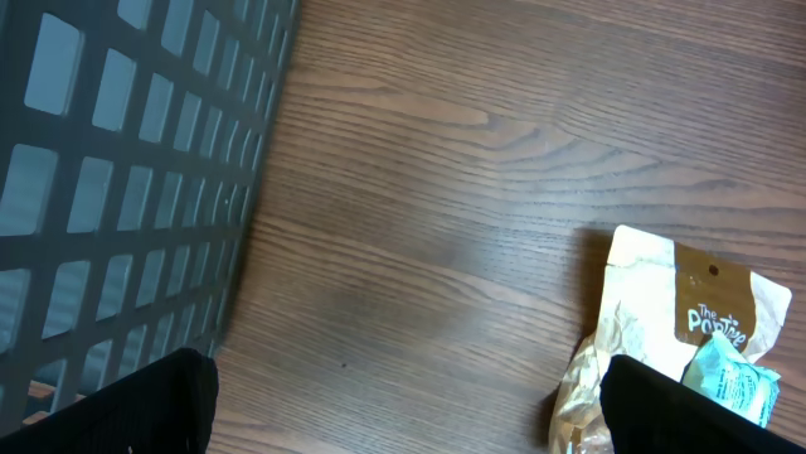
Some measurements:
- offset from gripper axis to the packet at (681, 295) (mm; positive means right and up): (176, -79)
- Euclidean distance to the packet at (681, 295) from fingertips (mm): 239
